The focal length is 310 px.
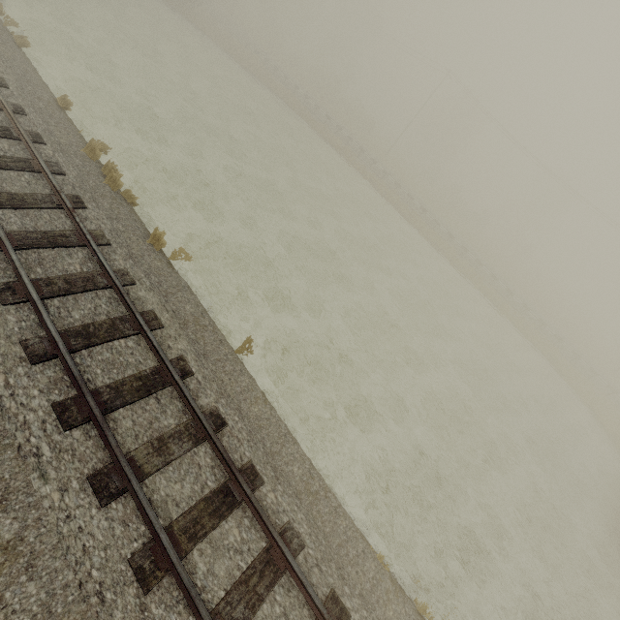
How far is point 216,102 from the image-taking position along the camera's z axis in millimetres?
23312

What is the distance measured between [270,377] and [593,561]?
15076 millimetres

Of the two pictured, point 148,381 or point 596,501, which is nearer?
point 148,381

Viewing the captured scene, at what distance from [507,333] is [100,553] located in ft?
95.6

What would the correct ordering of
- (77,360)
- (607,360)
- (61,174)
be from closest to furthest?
1. (77,360)
2. (61,174)
3. (607,360)

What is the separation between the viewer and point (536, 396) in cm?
2045

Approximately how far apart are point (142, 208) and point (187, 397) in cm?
842

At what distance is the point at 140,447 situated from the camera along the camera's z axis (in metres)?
5.66

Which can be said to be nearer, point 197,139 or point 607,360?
point 197,139

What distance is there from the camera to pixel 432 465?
445 inches

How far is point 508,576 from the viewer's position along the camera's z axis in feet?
32.2

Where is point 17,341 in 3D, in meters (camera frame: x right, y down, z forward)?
(-5.36, 0.58, 5.69)

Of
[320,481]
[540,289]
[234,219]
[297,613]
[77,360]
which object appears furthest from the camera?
[540,289]

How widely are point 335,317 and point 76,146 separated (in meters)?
11.2

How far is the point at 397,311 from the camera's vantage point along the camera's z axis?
17.7m

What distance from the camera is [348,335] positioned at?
13789 mm

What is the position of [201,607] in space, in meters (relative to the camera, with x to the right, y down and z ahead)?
(-1.61, 4.45, 4.63)

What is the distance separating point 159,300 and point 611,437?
3164cm

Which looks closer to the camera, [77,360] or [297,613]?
[297,613]

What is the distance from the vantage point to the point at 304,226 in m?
18.4

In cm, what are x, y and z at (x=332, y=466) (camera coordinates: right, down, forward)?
(67, 460, 911)

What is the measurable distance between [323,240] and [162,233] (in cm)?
1060
